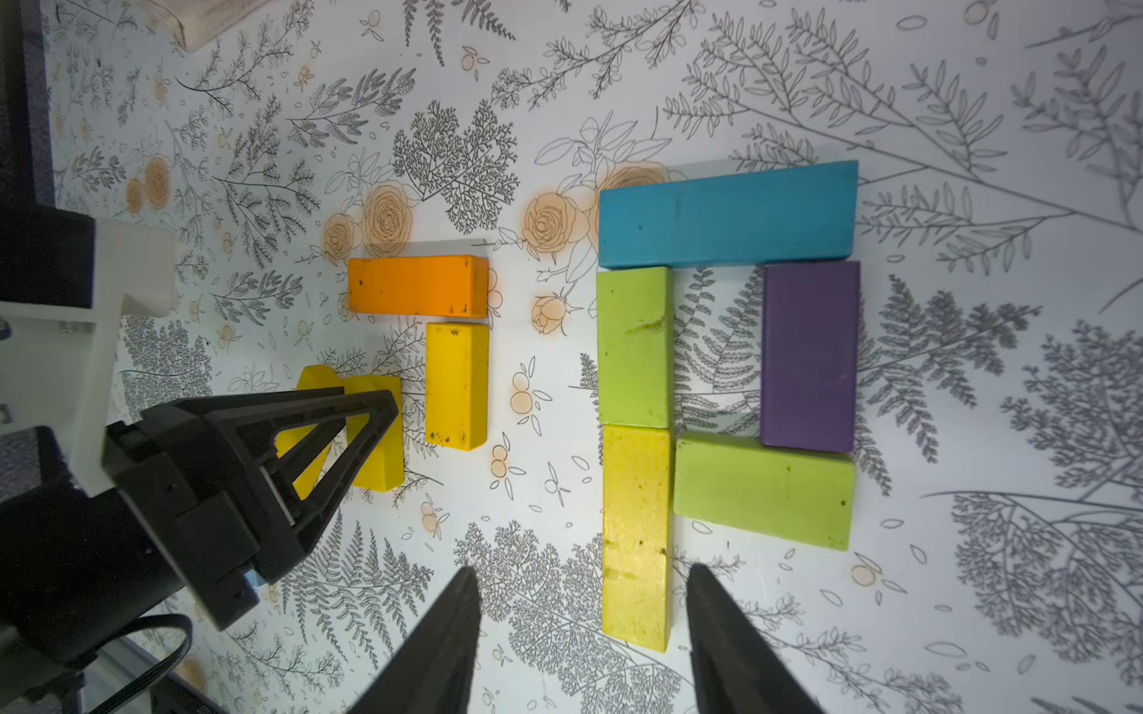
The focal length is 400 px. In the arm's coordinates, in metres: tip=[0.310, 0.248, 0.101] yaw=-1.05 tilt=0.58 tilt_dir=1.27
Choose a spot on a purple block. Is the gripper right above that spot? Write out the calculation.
Purple block: at (811, 301)
Where the gripper would land: (653, 484)
Gap right in the picture ≈ 0.054 m
Gap up in the picture ≈ 0.067 m
Picture right, in the arm's axes = (cos(yaw), sin(yaw)) = (cos(-1.05), sin(-1.05)) = (0.498, -0.867)
Picture up, in the arm's axes = (-sin(yaw), cos(yaw)) = (0.867, 0.498)
Move = gap right · picture right + gap up · picture up = 0.054 · (0.498, -0.867) + 0.067 · (0.867, 0.498) = (0.085, -0.013) m
Target = tip + move = (0.310, 0.248) + (0.085, -0.013) = (0.395, 0.235) m
Length of the move = √(0.085² + (-0.013)²) = 0.086 m
Lined up (within 0.02 m)? 0.086 ≥ 0.02, so no
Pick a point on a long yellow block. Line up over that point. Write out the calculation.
Long yellow block: at (637, 450)
Where the gripper would land: (653, 484)
Gap right in the picture ≈ -0.007 m
Gap up in the picture ≈ 0.012 m
Picture right, in the arm's axes = (cos(yaw), sin(yaw)) = (cos(-1.05), sin(-1.05)) = (0.498, -0.867)
Picture up, in the arm's axes = (-sin(yaw), cos(yaw)) = (0.867, 0.498)
Move = gap right · picture right + gap up · picture up = -0.007 · (0.498, -0.867) + 0.012 · (0.867, 0.498) = (0.007, 0.012) m
Target = tip + move = (0.310, 0.248) + (0.007, 0.012) = (0.317, 0.260) m
Length of the move = √(0.007² + 0.012²) = 0.014 m
Lined up already (within 0.02 m)? 0.014 < 0.02, so yes
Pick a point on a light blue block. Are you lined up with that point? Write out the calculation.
Light blue block: at (768, 216)
Where the gripper would land: (653, 484)
Gap right in the picture ≈ 0.039 m
Gap up in the picture ≈ 0.095 m
Picture right, in the arm's axes = (cos(yaw), sin(yaw)) = (cos(-1.05), sin(-1.05)) = (0.498, -0.867)
Picture up, in the arm's axes = (-sin(yaw), cos(yaw)) = (0.867, 0.498)
Move = gap right · picture right + gap up · picture up = 0.039 · (0.498, -0.867) + 0.095 · (0.867, 0.498) = (0.102, 0.013) m
Target = tip + move = (0.310, 0.248) + (0.102, 0.013) = (0.412, 0.261) m
Length of the move = √(0.102² + 0.013²) = 0.103 m
Lined up (within 0.02 m)? 0.103 ≥ 0.02, so no
